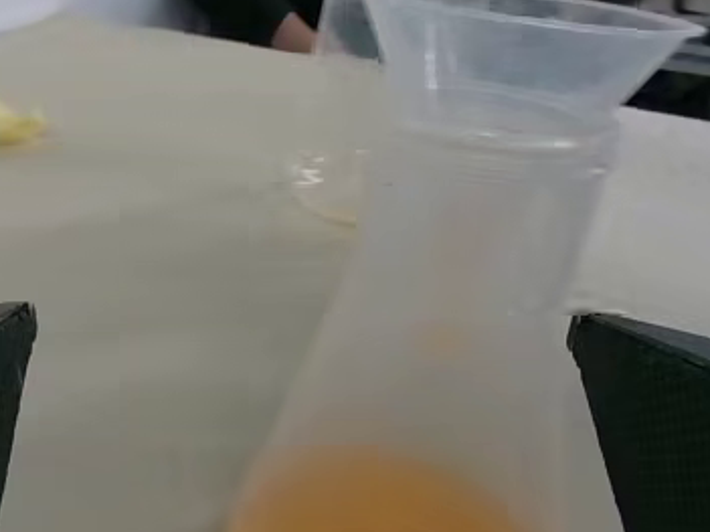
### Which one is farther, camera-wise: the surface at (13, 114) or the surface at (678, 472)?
The surface at (13, 114).

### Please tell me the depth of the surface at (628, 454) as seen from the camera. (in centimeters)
9.1 cm.

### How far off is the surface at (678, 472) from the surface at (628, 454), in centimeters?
1.0 cm.

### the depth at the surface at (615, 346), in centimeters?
9.9 cm.

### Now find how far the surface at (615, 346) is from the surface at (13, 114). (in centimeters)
48.5 cm.

